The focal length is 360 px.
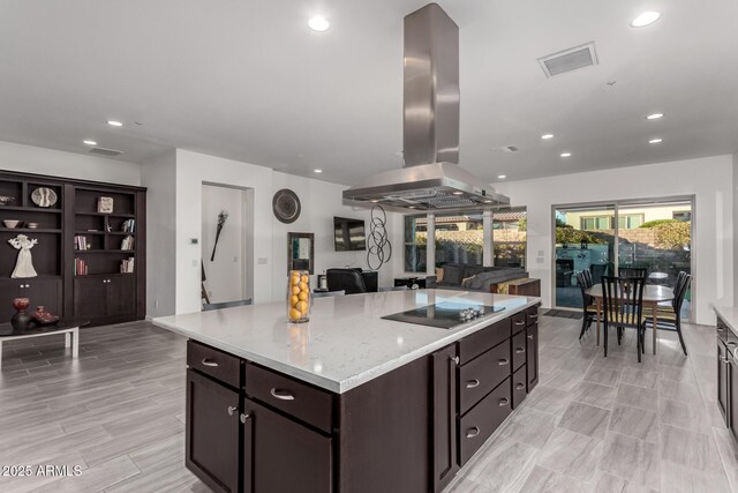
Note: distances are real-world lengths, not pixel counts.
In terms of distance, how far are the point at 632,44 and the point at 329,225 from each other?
636 cm

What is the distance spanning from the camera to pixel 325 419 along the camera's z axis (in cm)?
119

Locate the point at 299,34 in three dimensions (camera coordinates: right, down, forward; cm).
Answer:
(-49, -149, 254)

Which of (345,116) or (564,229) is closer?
(345,116)

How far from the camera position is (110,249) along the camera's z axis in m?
5.94

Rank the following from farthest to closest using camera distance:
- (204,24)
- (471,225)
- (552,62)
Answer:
(471,225), (552,62), (204,24)

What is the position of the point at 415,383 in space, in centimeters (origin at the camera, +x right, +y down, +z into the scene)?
(20, 58, 153)

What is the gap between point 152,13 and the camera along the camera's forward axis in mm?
2324

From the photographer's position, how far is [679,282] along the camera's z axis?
13.9 ft

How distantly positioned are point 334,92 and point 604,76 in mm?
2381

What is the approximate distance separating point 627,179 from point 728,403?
5.30 meters

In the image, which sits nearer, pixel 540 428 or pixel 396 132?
pixel 540 428

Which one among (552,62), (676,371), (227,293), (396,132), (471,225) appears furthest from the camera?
(471,225)

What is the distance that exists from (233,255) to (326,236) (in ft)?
6.83

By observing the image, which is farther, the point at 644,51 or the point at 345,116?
the point at 345,116

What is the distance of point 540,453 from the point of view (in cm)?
222

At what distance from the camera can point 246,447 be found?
1.47 meters

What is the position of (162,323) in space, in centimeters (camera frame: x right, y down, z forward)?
(-110, 41, 192)

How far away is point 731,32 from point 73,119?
6.15 meters

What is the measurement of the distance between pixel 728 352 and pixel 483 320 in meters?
1.49

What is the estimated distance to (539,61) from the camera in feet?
9.43

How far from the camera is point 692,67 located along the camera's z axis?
9.62ft

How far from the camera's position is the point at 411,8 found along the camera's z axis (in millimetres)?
2225
